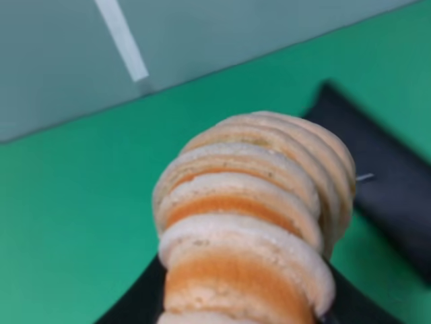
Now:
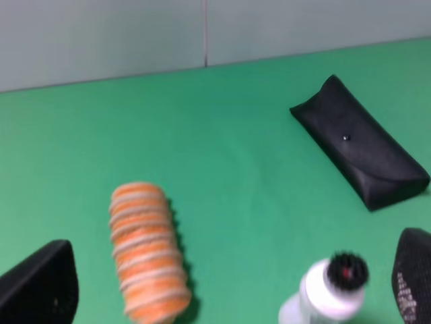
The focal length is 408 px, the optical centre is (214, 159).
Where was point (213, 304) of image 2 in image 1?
out of view
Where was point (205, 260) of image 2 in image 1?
out of view
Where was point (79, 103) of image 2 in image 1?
out of view
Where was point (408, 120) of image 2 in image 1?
out of view
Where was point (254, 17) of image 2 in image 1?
out of view
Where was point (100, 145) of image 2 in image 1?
[24, 206]
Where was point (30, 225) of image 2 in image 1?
out of view
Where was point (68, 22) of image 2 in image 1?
out of view
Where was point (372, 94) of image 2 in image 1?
[423, 47]
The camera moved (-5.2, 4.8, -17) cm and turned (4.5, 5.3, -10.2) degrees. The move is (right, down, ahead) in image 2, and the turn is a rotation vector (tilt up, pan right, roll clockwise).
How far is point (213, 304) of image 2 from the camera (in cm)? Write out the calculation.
Match in image 1: out of view, so can't triangulate
Estimated depth ~ 34.9 cm
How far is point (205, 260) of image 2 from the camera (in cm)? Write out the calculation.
Match in image 1: out of view, so can't triangulate
Estimated depth ~ 37.0 cm
